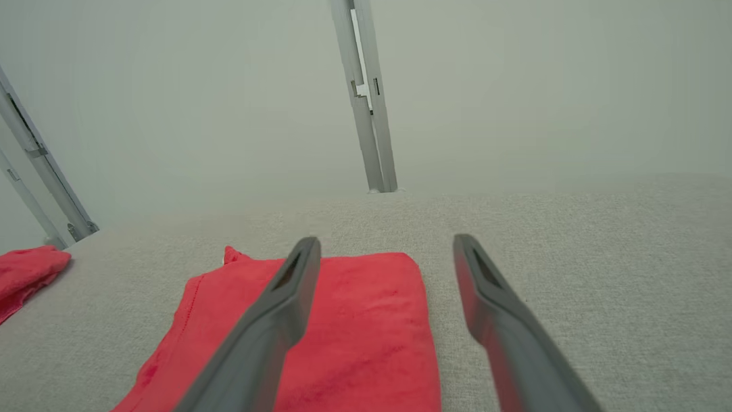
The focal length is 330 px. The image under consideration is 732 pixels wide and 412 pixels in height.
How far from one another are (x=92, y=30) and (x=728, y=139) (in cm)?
146.7

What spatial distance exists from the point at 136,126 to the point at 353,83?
63.5 cm

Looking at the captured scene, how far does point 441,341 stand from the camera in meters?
0.24

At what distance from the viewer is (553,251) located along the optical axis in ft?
1.00

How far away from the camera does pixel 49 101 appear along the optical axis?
0.96 metres

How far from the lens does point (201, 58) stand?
812 mm

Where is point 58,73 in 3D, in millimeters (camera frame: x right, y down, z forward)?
(-845, -365, 915)

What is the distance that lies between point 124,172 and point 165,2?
1.721ft

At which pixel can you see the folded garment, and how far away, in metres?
[354,356], 0.206 metres

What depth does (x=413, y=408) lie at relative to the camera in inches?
6.99

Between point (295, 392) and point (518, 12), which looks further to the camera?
point (518, 12)

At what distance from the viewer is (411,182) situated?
32.14 inches

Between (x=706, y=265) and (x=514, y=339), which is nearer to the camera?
(x=514, y=339)

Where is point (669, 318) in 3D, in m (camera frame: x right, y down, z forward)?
(0.215, 0.080, 0.221)

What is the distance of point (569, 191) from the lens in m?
0.41

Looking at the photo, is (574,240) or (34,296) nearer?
(574,240)

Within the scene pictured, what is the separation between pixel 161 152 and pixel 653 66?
1185 mm

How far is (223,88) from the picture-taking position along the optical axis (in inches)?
32.84
